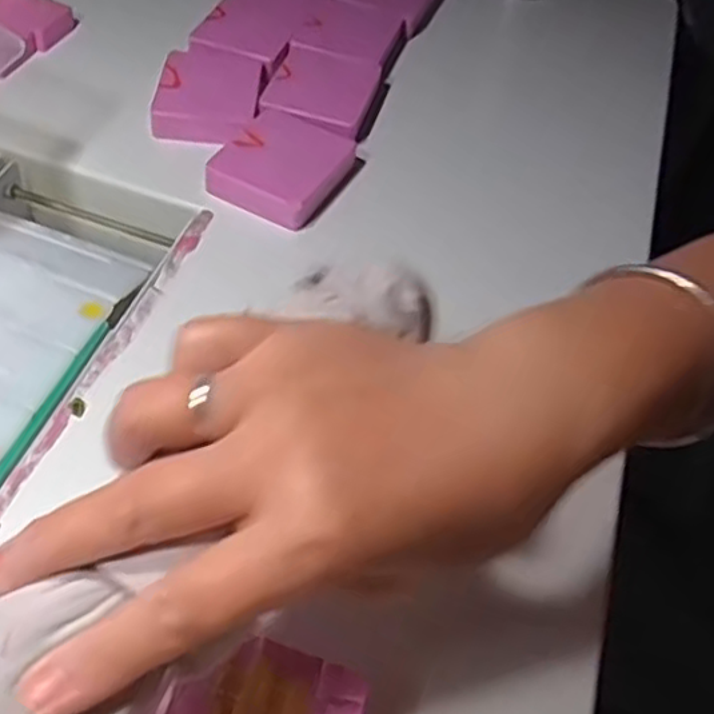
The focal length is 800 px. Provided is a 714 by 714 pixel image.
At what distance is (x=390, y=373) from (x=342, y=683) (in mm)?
124

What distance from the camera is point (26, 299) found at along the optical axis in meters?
0.403

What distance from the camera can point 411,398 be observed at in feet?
0.734

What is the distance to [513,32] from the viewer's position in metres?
0.735

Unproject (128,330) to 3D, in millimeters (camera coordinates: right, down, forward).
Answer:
(-123, -14, 414)

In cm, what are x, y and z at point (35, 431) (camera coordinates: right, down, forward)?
(-15.2, 3.5, 36.3)

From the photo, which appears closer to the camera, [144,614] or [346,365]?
[144,614]

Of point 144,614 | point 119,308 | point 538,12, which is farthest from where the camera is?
point 538,12

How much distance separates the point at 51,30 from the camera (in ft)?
1.909

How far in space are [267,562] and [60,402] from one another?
21.9 centimetres

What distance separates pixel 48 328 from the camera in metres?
0.393

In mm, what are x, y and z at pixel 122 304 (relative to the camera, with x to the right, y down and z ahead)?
(-128, -28, 418)

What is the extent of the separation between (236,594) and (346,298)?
0.363 ft

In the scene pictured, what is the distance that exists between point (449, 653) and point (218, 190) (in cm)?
29.1

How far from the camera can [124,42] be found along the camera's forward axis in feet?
2.250

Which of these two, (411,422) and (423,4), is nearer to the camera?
(411,422)

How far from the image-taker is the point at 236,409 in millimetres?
212

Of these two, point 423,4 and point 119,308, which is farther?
point 423,4

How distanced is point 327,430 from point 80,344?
230 millimetres

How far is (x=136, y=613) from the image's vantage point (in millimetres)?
198

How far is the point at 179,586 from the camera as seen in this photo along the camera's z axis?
0.649ft

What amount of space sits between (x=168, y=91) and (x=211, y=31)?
87 millimetres

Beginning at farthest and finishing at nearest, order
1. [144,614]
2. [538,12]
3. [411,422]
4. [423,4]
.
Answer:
[538,12] → [423,4] → [411,422] → [144,614]
